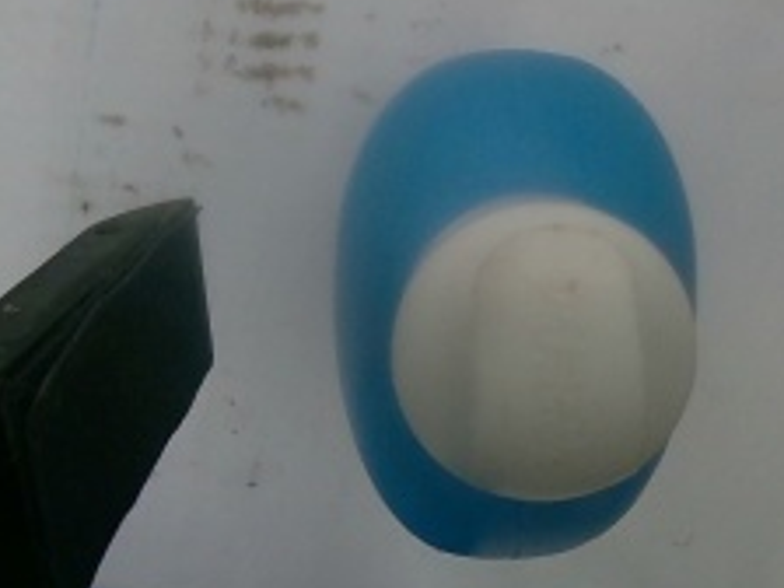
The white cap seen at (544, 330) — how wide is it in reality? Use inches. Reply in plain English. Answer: Edge to edge, the white cap seen at (544, 330) spans 1.2 in.
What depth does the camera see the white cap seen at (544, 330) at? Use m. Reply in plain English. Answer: From the lens, the white cap seen at (544, 330) is about 0.070 m away.
